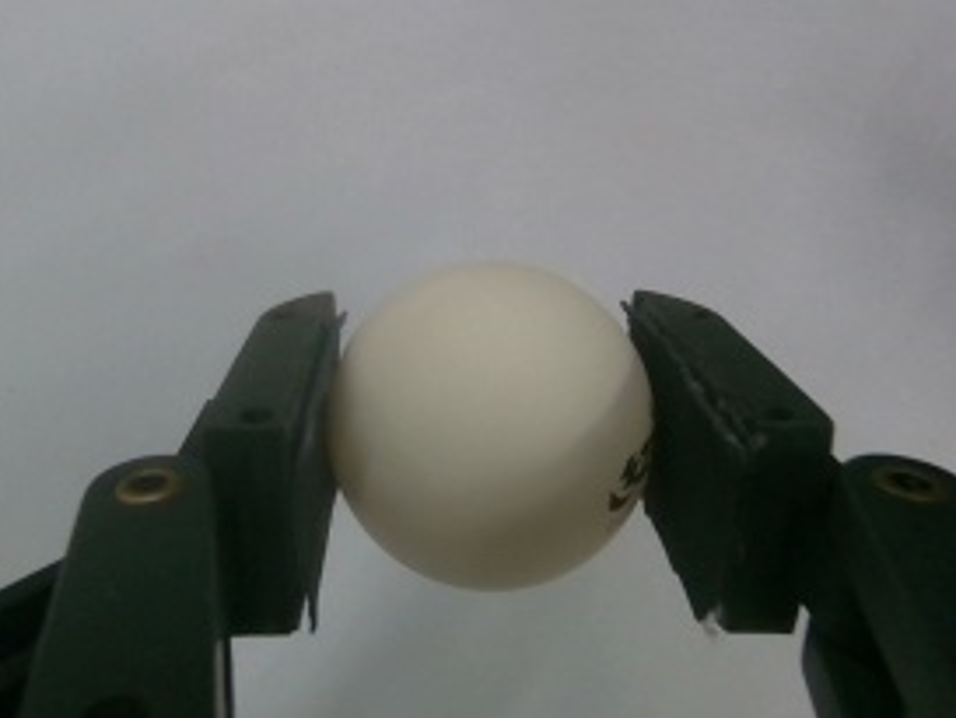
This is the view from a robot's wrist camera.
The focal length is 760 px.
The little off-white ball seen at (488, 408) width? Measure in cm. 3 centimeters
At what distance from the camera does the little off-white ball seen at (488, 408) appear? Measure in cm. 7 centimeters
